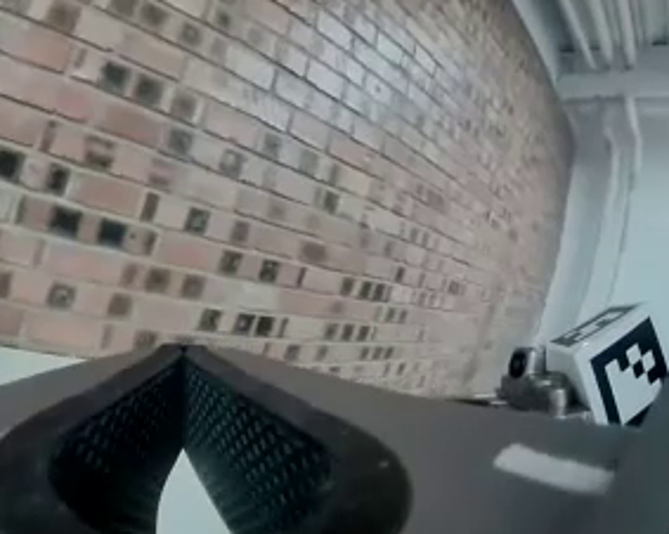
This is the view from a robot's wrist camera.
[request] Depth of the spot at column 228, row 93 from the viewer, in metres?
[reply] Around 0.558 m.
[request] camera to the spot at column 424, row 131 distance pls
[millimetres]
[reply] Approximately 1045 mm.
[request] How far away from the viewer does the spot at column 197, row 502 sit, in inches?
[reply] Approximately 14.9 in.
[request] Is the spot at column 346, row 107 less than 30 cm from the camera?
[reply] no
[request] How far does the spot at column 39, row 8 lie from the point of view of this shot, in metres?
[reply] Estimated at 0.286 m.
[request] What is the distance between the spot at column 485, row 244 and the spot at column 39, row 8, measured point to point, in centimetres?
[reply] I'd say 167.4 cm.
